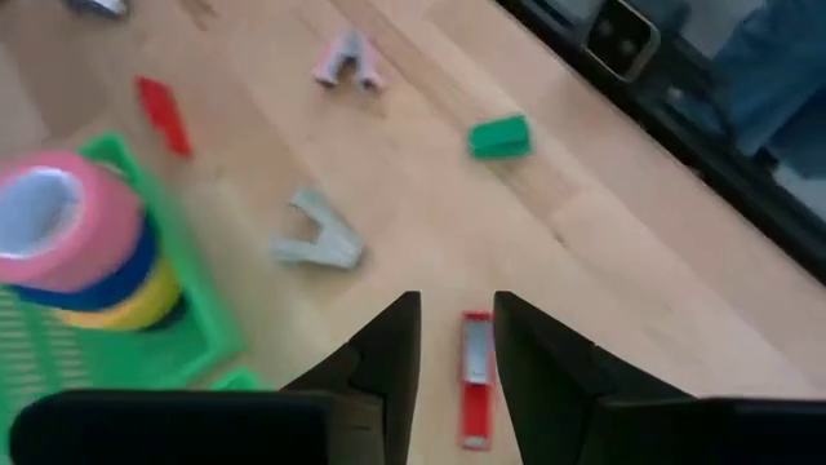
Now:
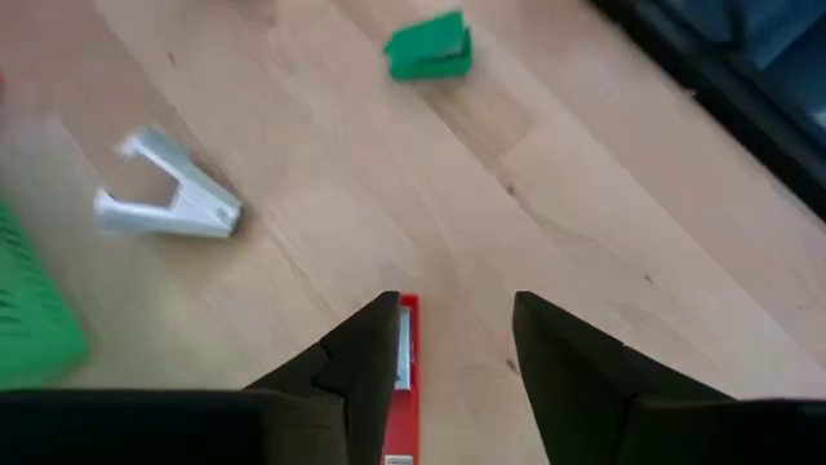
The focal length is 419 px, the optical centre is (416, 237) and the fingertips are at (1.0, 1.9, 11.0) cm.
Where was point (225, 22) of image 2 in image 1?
[349, 115]
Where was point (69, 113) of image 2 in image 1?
[237, 173]
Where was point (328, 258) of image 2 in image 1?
[421, 284]
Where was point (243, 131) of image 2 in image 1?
[362, 190]
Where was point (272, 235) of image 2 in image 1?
[381, 266]
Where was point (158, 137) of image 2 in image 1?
[313, 194]
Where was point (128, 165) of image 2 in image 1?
[289, 213]
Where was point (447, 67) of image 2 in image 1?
[511, 152]
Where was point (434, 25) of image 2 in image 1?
[503, 123]
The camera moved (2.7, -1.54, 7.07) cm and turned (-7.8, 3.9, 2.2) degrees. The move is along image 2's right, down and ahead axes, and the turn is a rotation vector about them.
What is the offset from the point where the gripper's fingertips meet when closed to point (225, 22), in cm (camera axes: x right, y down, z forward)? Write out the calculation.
Same point in image 1: (349, 115)
Lens distortion: small
With the camera's turn undone = (349, 115) rotated by (7.8, -3.9, -2.2) degrees = (309, 51)
Shift in x = 309 - 225 = 84 px
Pixels from centre = 309 - 416 = -107 px
Depth = (focal length * move right - pixels from centre * move ahead) / shift = (419 * 2.7 - (-107) * 7.07) / 84 = (1131.3 - (-756.49)) / 84 = 1887.79 / 84 = 22.5 cm
Right of the camera ≈ -10.4 cm
Down from the camera ≈ -11.6 cm
Offset = (right, down, depth) - fingertips = (-10.4, -11.6, 22.5) - (1.0, 1.9, 11.0) = (-11.4, -13.5, 11.5) cm
Would closing now pinch that exact spot? no
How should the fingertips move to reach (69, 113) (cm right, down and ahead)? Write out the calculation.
Same point in image 1: (237, 173)
Lens distortion: small
With the camera's turn undone = (237, 173) rotated by (7.8, -3.9, -2.2) degrees = (192, 118)
Shift in x = 192 - 69 = 123 px
Pixels from centre = 192 - 416 = -224 px
Depth = (focal length * move right - pixels from centre * move ahead) / shift = (419 * 2.7 - (-224) * 7.07) / 123 = (1131.3 - (-1583.68)) / 123 = 2714.98 / 123 = 22.1 cm
Right of the camera ≈ -18.6 cm
Down from the camera ≈ -6.6 cm
Offset = (right, down, depth) - fingertips = (-18.6, -6.6, 22.1) - (1.0, 1.9, 11.0) = (-19.6, -8.5, 11.1) cm
Would closing now pinch that exact spot? no
